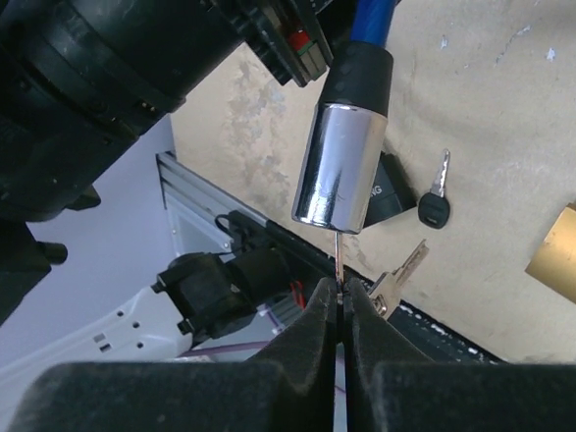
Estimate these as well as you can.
Loading items starting from the right side of the image, is the small key at pixel (434, 205) loaded after or before the silver cylinder at pixel (347, 127)?

before

If the image were spun a whole turn in its own plane, would the small key at pixel (434, 205) lie to the left or right of the silver cylinder at pixel (347, 127)?

right

